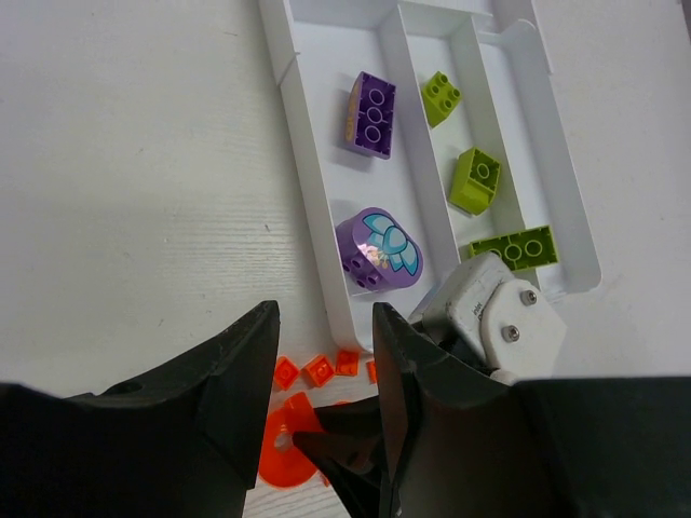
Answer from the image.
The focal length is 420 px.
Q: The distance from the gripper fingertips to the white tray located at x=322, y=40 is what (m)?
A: That's about 0.271 m.
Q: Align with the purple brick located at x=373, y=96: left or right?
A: Right, judging by the image.
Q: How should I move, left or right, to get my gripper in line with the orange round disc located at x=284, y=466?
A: Left!
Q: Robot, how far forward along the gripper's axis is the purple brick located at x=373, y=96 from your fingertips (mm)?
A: 228 mm in the pointing direction.
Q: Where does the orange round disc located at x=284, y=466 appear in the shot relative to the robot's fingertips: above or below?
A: The orange round disc located at x=284, y=466 appears below the robot's fingertips in the shot.
